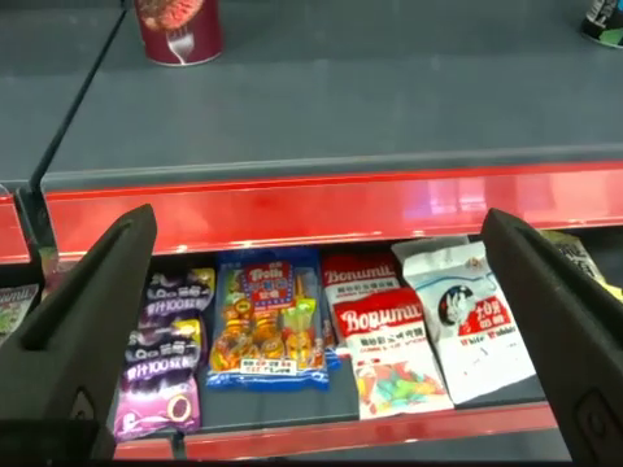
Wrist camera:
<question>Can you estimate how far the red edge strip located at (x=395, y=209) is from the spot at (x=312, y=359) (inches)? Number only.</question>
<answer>14.7</answer>
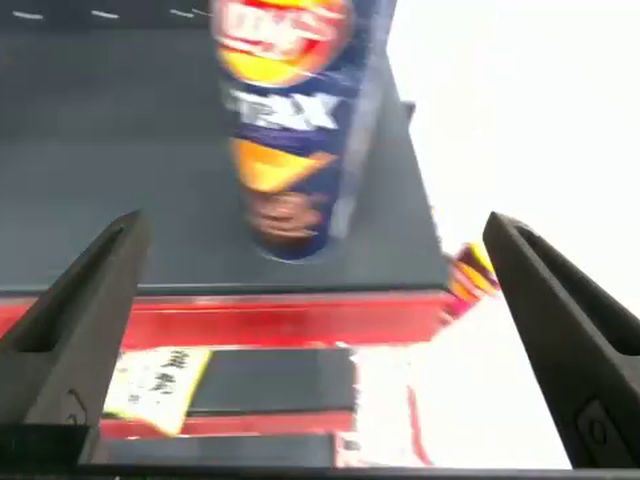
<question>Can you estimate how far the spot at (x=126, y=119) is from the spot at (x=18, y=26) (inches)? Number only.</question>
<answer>7.4</answer>
